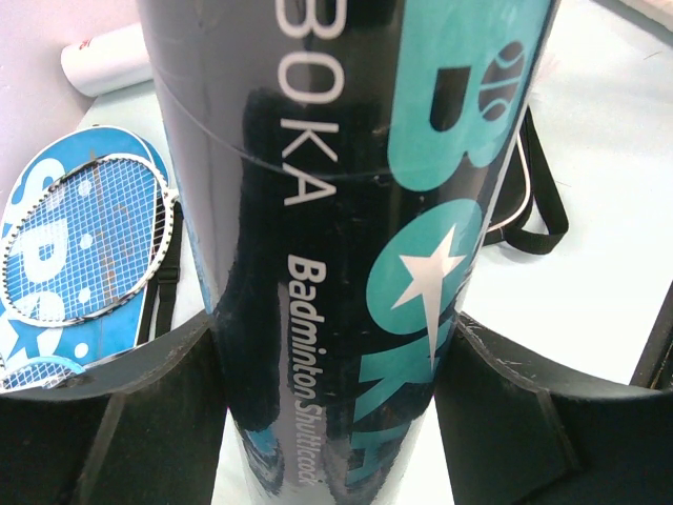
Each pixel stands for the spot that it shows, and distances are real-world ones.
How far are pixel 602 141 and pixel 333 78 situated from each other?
39.1 cm

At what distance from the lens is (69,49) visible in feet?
1.716

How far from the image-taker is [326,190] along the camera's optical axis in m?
0.065

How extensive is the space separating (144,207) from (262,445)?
43.0 centimetres

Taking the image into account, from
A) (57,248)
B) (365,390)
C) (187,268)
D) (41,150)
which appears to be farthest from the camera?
(41,150)

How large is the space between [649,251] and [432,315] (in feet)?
1.081

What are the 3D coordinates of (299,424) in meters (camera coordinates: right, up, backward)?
(-0.010, -0.041, -0.100)

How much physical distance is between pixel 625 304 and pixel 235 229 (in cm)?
34.7

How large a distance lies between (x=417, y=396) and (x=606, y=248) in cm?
32.4

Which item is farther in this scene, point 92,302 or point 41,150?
point 41,150

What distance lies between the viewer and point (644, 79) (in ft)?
1.199

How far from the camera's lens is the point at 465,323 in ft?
0.368

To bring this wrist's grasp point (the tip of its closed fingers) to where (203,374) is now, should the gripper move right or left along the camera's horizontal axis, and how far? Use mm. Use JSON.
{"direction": "left", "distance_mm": 25}

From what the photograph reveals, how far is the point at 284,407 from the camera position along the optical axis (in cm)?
9.8

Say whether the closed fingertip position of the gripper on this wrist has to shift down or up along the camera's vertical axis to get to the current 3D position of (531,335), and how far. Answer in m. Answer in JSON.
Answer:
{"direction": "down", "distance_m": 0.047}

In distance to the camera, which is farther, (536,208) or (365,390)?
(536,208)

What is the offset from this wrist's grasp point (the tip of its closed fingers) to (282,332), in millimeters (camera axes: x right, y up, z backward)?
(-10, 2, 65)

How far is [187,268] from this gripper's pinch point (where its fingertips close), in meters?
0.336

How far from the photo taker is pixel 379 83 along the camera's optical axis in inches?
2.17

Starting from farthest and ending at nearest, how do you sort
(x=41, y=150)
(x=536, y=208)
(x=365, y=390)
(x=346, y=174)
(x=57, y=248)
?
(x=41, y=150) > (x=57, y=248) > (x=536, y=208) > (x=365, y=390) > (x=346, y=174)

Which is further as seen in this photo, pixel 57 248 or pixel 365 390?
pixel 57 248

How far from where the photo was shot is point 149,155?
484 millimetres

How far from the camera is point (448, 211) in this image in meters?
0.070

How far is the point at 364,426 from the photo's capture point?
101mm

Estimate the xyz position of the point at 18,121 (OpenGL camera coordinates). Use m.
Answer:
(-0.412, 0.172, -0.521)

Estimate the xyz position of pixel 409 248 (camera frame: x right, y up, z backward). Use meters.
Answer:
(0.012, 0.001, -0.072)

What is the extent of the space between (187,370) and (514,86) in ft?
0.257
